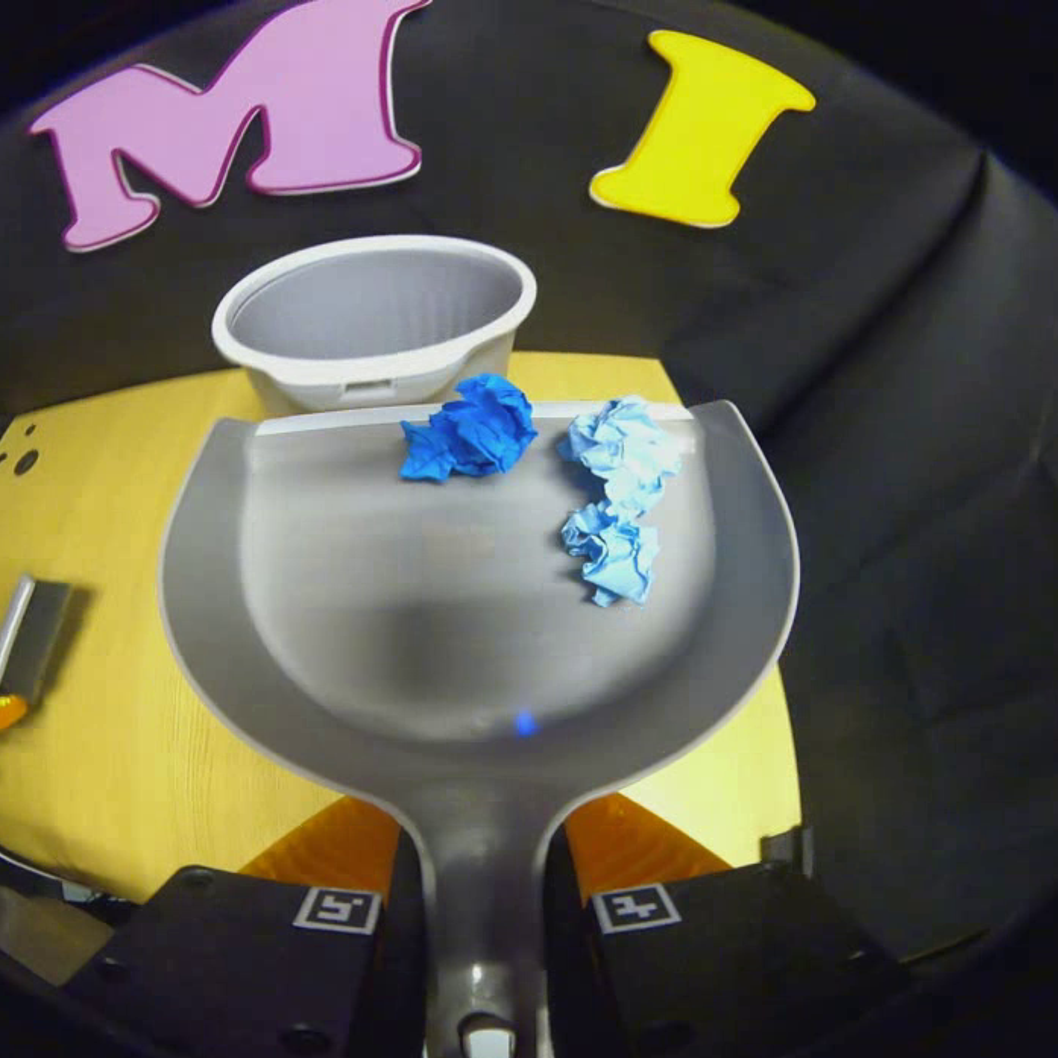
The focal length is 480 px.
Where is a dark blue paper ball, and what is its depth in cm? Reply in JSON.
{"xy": [471, 430], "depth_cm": 16.4}
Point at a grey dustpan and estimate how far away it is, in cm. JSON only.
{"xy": [440, 638], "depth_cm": 16.2}
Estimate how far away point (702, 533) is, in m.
0.17
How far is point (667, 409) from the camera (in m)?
0.18
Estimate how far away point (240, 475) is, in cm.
17.4
